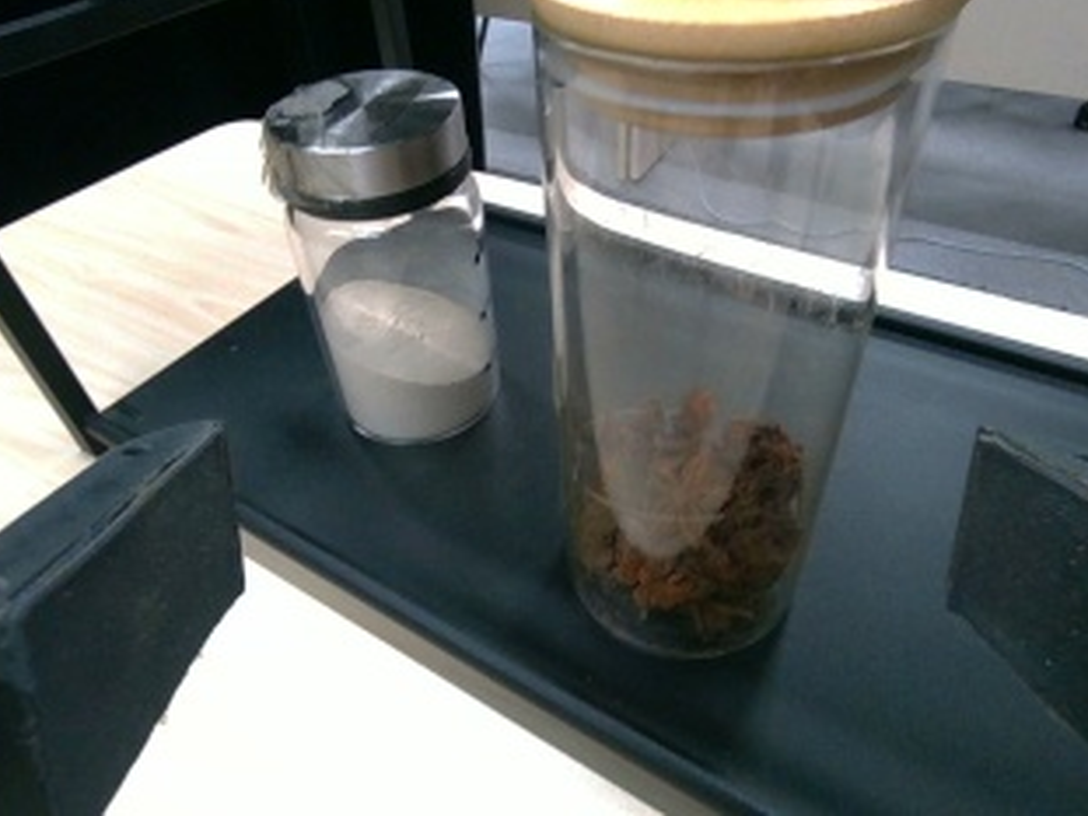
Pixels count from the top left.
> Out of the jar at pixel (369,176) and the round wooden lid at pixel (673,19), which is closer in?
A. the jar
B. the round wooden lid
B.
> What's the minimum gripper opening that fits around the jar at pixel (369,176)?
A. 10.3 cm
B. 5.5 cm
B.
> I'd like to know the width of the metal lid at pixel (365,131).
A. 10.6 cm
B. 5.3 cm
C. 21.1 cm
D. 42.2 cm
B.
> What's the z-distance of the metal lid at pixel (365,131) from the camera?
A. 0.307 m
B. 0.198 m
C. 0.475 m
B.
